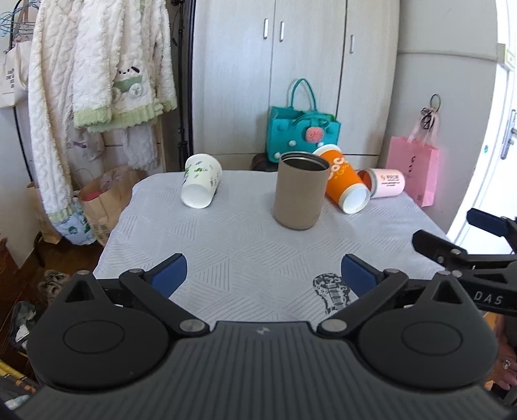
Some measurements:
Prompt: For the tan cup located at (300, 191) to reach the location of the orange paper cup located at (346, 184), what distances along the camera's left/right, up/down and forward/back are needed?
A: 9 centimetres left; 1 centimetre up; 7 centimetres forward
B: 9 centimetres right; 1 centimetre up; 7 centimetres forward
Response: B

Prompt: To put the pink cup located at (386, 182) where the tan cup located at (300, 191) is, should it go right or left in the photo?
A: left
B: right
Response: A

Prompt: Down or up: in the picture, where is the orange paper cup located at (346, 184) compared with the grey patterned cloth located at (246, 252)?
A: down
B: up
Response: B

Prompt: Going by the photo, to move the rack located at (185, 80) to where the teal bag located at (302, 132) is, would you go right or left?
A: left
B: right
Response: B

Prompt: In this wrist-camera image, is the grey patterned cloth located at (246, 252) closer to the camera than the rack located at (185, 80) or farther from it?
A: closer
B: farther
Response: A

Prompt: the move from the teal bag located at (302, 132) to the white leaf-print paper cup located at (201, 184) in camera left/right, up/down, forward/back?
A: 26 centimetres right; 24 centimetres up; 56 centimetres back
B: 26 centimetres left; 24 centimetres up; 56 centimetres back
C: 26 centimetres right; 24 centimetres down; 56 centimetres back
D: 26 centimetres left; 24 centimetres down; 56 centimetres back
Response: D

